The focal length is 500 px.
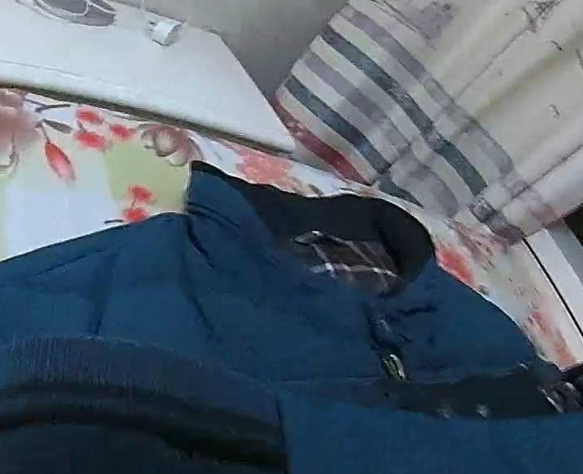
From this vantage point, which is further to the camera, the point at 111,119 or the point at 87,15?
the point at 87,15

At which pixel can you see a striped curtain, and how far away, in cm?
(557, 13), 70.6 cm

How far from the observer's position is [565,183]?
62.1 centimetres

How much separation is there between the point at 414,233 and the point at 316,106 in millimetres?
597

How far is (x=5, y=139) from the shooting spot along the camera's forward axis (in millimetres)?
232

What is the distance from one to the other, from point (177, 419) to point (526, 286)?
67.9cm

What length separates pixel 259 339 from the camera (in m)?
0.21

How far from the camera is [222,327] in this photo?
8.05 inches

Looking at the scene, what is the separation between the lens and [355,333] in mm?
255

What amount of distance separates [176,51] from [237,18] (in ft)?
0.90

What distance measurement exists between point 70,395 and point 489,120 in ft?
2.69

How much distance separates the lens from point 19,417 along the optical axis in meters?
0.08

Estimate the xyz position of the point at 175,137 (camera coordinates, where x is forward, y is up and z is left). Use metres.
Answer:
(0.332, 0.069, 0.075)

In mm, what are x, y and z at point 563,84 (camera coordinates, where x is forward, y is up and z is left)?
(700, 262, -439)

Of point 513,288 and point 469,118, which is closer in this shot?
point 513,288

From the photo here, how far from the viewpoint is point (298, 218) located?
304mm

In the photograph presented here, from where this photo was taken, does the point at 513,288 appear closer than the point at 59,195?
No

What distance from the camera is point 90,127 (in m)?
0.28
